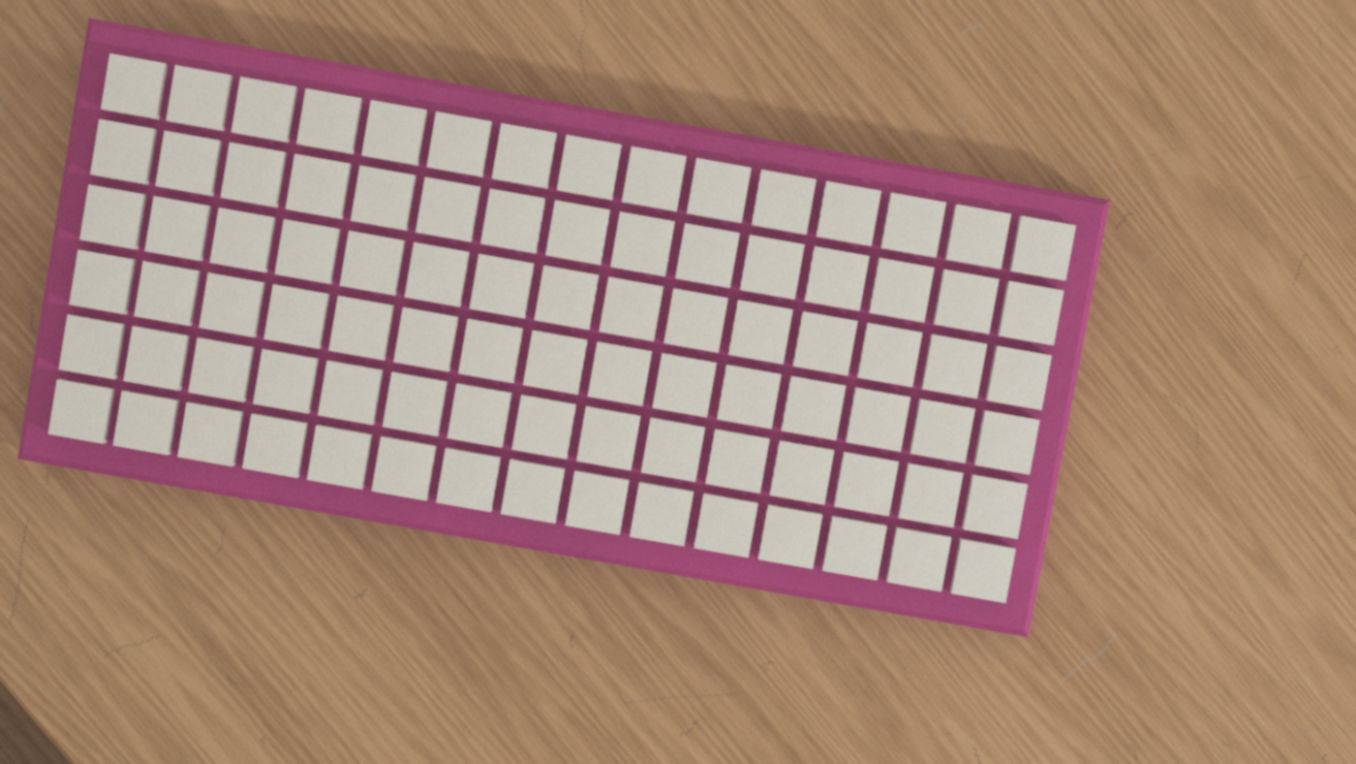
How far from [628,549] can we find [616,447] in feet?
0.100

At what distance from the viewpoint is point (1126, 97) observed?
1.655ft

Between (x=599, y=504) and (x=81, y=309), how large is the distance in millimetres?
161

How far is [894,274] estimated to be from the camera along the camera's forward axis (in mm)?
490

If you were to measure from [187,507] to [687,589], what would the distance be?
152 mm

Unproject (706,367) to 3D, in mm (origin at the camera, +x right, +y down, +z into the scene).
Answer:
(8, -4, 491)

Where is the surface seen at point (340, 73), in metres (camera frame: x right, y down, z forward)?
(-0.097, -0.089, 0.490)

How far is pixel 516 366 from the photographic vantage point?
1.620 feet

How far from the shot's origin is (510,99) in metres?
0.491

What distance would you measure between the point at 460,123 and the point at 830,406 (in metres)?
0.134

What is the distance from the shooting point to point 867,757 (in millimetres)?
513

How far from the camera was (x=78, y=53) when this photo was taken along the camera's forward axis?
504 millimetres

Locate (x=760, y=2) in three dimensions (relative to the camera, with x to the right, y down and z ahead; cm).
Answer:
(2.5, -11.2, 50.3)

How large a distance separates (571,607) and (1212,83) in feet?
0.809

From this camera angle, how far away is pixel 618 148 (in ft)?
1.602

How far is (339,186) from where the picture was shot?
0.489m

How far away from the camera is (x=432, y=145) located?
1.602ft

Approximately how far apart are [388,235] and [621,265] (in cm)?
6.8
